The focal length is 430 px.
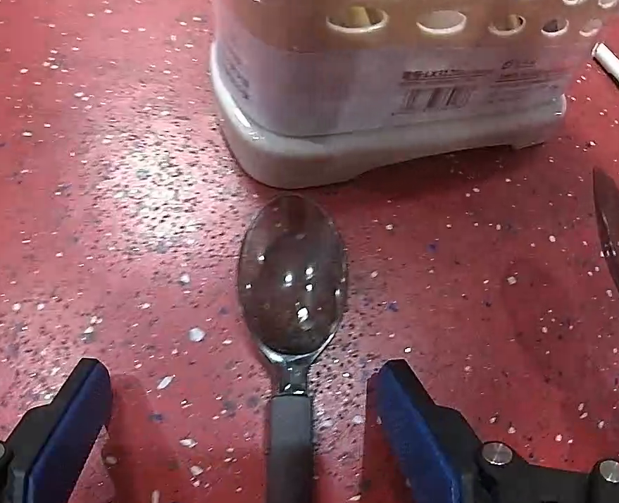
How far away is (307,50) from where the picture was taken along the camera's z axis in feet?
0.34

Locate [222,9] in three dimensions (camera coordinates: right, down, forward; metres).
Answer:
(-0.024, -0.074, 0.116)

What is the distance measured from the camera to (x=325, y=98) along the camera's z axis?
0.394ft

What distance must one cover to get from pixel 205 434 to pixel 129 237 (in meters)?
0.07

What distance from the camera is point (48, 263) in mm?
133

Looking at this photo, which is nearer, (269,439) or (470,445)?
(470,445)

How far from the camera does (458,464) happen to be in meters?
0.07

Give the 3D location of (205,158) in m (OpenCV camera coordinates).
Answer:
(-0.039, -0.036, 0.159)

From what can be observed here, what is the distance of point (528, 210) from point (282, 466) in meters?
0.14

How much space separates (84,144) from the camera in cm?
15.7

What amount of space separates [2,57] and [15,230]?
0.12 metres

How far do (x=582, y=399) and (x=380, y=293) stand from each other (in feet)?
0.31

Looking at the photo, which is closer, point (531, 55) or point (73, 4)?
point (531, 55)

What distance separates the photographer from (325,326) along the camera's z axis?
125 millimetres

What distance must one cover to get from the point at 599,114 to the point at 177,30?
248mm

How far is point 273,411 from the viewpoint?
0.382 ft

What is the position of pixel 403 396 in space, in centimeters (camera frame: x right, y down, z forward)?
(2.4, 3.5, 10.1)

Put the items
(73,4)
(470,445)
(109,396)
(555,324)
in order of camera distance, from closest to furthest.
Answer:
(470,445)
(109,396)
(555,324)
(73,4)

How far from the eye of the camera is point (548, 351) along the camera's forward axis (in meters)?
0.14

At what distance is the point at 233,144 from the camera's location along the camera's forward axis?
15.2cm

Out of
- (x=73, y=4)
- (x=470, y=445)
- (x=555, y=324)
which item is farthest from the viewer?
(x=73, y=4)

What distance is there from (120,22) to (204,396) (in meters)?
0.20

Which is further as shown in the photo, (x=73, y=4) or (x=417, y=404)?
(x=73, y=4)
